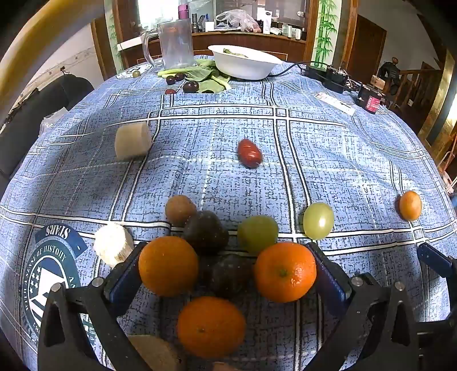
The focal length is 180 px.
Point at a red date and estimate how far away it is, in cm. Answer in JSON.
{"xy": [250, 155], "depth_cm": 14.6}
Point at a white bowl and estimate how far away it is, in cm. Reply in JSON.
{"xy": [259, 63], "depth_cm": 24.6}
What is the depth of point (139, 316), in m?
0.081
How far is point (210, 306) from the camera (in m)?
0.069
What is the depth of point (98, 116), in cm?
22.1
